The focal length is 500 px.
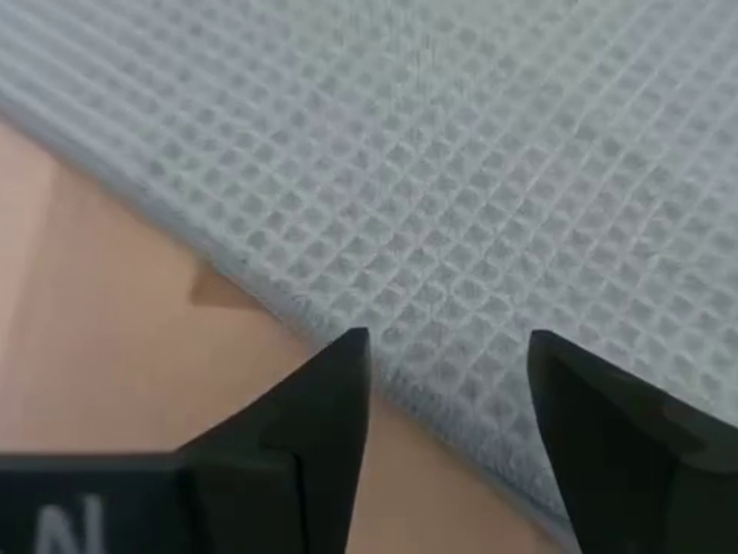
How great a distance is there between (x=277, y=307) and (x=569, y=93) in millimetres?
99

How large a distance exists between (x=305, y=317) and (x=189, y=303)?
0.031 m

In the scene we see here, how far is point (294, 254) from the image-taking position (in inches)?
5.26

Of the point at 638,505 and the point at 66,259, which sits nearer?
the point at 638,505

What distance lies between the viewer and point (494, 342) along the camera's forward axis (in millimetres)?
122

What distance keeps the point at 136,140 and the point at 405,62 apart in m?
0.080

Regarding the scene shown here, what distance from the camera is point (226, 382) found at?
12.8 centimetres

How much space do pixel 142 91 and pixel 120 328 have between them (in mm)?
69

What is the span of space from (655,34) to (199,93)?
133mm

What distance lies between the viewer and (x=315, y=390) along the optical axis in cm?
7.8

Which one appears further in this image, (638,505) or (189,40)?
(189,40)

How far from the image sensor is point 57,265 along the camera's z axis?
14.1cm

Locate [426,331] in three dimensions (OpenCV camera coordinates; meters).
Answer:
(0.015, 0.014, 0.125)

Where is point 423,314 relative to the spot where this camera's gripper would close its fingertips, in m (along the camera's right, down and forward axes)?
(-0.004, -0.009, 0.018)

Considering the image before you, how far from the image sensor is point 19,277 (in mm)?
141

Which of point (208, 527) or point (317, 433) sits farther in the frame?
point (317, 433)

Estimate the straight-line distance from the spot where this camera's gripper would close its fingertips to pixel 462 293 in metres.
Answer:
0.024

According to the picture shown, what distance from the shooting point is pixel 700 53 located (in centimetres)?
13.5

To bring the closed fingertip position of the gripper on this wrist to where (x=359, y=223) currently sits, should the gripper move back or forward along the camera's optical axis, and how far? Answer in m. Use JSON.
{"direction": "forward", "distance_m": 0.025}

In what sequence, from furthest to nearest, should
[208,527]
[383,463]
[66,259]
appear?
[66,259], [383,463], [208,527]

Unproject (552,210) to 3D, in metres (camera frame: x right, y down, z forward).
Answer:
(0.048, -0.018, 0.129)

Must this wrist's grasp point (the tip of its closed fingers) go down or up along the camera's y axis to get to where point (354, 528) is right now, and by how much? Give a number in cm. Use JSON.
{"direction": "down", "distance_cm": 4.0}

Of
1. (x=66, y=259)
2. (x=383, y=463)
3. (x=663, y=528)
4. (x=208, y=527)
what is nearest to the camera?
(x=208, y=527)

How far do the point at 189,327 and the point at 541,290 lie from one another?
91 mm

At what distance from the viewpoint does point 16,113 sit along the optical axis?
0.153 meters

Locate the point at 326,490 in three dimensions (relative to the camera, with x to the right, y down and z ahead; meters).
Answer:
(-0.006, 0.031, 0.074)

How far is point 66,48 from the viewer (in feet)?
0.514
